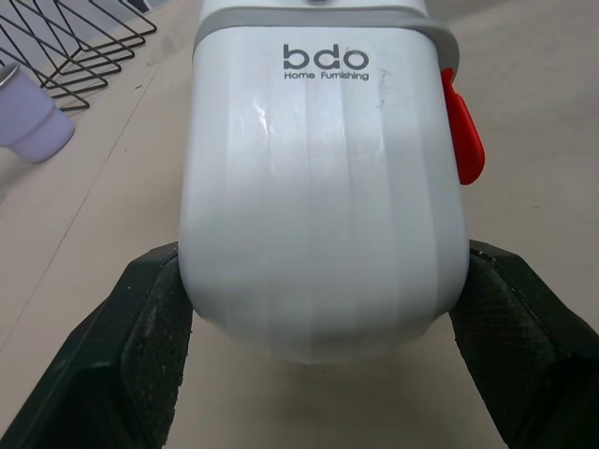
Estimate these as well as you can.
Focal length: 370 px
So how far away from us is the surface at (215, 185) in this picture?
around 7.5 centimetres
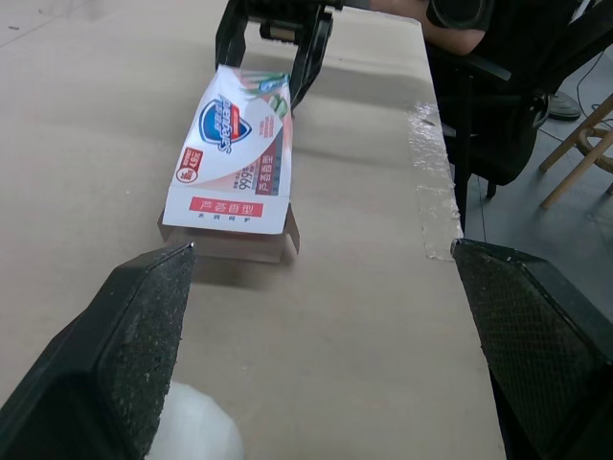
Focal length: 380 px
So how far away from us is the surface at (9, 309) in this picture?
around 15.8 centimetres
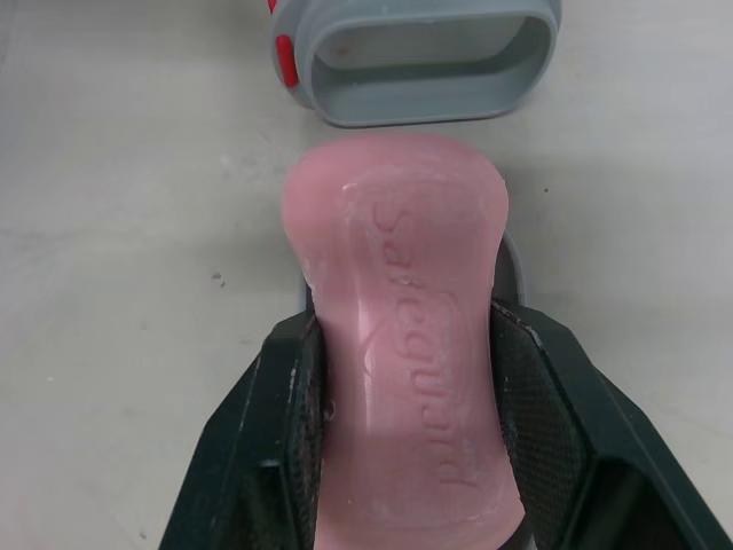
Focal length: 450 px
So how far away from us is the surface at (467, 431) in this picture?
around 7.8 centimetres
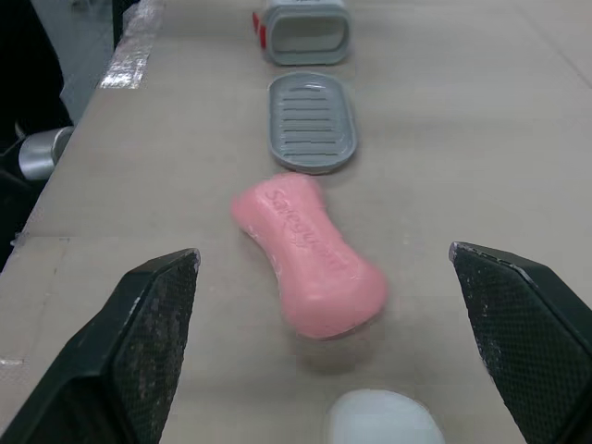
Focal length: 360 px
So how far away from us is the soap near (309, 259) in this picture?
around 15.6 centimetres
